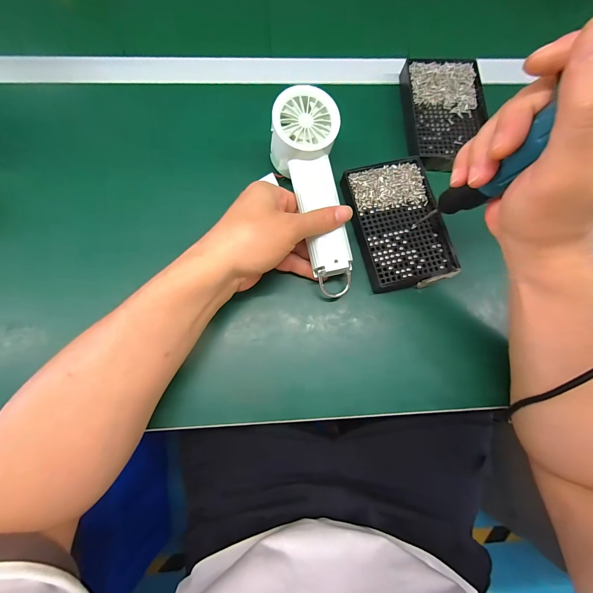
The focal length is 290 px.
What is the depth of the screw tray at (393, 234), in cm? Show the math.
Endpoints: (380, 163), (419, 288)
True size ≈ 14.2 cm
Size in pixels = sqrt((419 - 380)^2 + (288 - 163)^2) = 131 px
Depth = focal length * true size / size in pixels = 290 * 14.2 / 131 = 31.4 cm
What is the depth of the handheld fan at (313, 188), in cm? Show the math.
Endpoints: (309, 85), (327, 298)
True size ≈ 21.6 cm
Size in pixels = sqrt((327 - 309)^2 + (298 - 85)^2) = 214 px
Depth = focal length * true size / size in pixels = 290 * 21.6 / 214 = 29.3 cm
